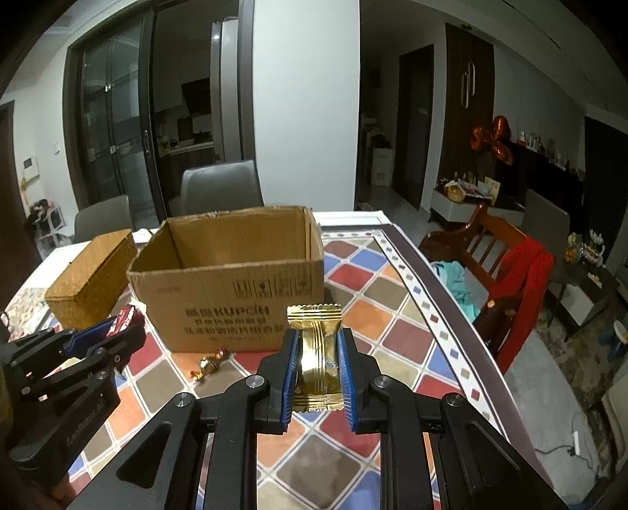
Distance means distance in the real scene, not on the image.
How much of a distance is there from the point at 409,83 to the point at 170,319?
3.58m

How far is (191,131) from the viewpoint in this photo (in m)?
2.92

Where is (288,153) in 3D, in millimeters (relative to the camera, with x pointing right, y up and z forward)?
(-166, 673, 1272)

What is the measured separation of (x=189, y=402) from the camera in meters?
0.06

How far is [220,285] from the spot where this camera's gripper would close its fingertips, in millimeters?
150

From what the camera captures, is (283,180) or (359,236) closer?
(359,236)

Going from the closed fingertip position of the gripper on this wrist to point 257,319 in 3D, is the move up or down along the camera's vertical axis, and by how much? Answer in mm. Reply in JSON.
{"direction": "down", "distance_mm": 22}

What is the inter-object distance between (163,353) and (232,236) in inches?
8.56

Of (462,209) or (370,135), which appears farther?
(370,135)

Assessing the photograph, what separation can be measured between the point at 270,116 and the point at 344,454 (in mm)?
1429

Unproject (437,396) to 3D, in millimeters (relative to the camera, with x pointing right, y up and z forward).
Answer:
(155, -164, 254)

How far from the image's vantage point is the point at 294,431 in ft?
0.75

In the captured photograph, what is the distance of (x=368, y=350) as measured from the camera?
1.060 ft

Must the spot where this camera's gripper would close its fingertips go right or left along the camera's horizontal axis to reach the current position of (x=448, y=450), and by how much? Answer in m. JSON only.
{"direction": "right", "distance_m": 0.035}

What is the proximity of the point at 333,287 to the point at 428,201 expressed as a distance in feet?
8.18

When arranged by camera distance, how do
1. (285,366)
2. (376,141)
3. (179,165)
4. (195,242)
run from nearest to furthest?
(285,366) → (195,242) → (179,165) → (376,141)

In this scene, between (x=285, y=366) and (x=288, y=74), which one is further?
(x=288, y=74)

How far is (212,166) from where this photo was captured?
3.215 ft

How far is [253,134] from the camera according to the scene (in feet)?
3.87

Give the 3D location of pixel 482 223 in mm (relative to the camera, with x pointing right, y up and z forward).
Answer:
(559, 160, 672)

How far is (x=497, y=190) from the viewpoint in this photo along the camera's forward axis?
6.358ft

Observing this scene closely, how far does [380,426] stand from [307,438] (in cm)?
21.5

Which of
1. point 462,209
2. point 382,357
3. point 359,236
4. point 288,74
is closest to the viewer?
point 382,357

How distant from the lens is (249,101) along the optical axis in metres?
1.05

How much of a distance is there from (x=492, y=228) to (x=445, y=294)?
1.395 ft

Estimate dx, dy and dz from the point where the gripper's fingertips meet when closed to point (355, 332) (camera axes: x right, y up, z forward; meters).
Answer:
(0.055, -0.056, 0.222)

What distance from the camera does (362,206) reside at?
83.24 inches
